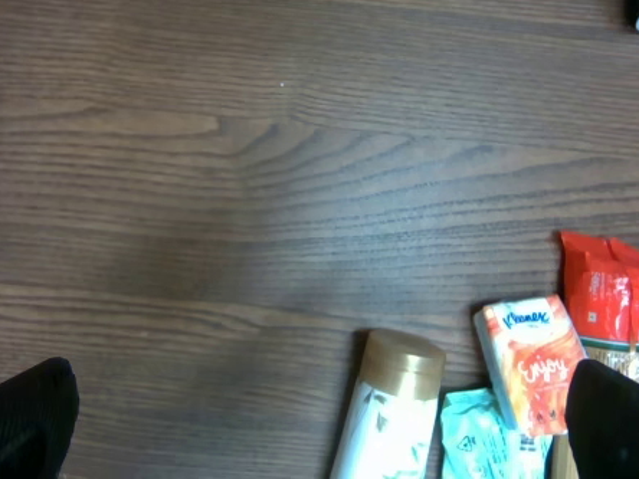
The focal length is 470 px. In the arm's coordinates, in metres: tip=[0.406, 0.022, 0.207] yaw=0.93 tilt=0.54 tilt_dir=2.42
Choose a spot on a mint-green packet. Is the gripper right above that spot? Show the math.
Mint-green packet: pixel (491, 452)
Spot straight below the gripper: (297, 299)
Offset right in the image ≈ 0.118 m
Offset up in the image ≈ -0.089 m
Image right, in the arm's axes = (cos(yaw), sin(yaw)) = (cos(0.93), sin(0.93)) = (0.598, 0.802)
Image up, in the arm's axes = (-sin(yaw), cos(yaw)) = (-0.802, 0.598)
Move = offset right × image right + offset up × image up = 0.118 × (0.598, 0.802) + (-0.089) × (-0.802, 0.598) = (0.142, 0.041) m
Goal = tip + move = (0.406, 0.022) + (0.142, 0.041) = (0.548, 0.063) m
Length of the move = √(0.142² + 0.041²) = 0.148 m
Lined up (within 0.02 m)? 0.148 ≥ 0.02, so no
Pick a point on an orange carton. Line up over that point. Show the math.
Orange carton: pixel (530, 340)
Spot straight below the gripper: (297, 299)
Offset right in the image ≈ 0.140 m
Offset up in the image ≈ -0.022 m
Image right, in the arm's axes = (cos(yaw), sin(yaw)) = (cos(0.93), sin(0.93)) = (0.598, 0.802)
Image up, in the arm's axes = (-sin(yaw), cos(yaw)) = (-0.802, 0.598)
Move = offset right × image right + offset up × image up = 0.140 × (0.598, 0.802) + (-0.022) × (-0.802, 0.598) = (0.101, 0.099) m
Goal = tip + move = (0.406, 0.022) + (0.101, 0.099) = (0.507, 0.121) m
Length of the move = √(0.101² + 0.099²) = 0.141 m
Lined up before moving (within 0.02 m)? 0.141 ≥ 0.02, so no
